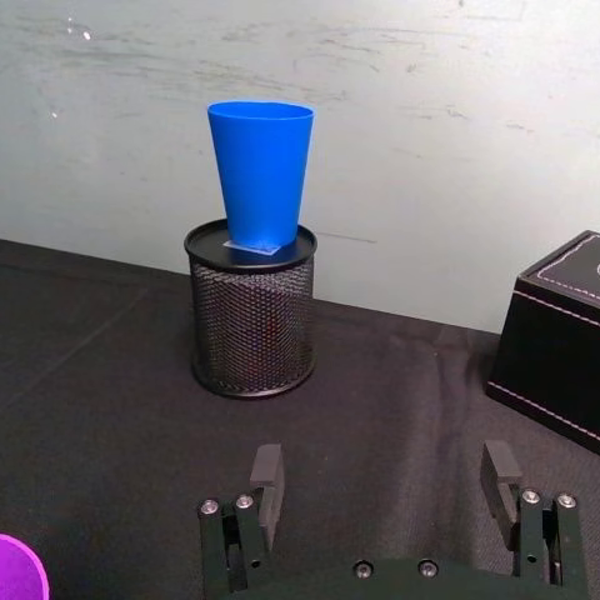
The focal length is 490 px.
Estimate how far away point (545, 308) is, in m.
0.295
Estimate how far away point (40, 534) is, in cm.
23.6
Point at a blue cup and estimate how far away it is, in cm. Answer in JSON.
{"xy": [260, 138], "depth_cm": 26.9}
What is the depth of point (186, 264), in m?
0.806
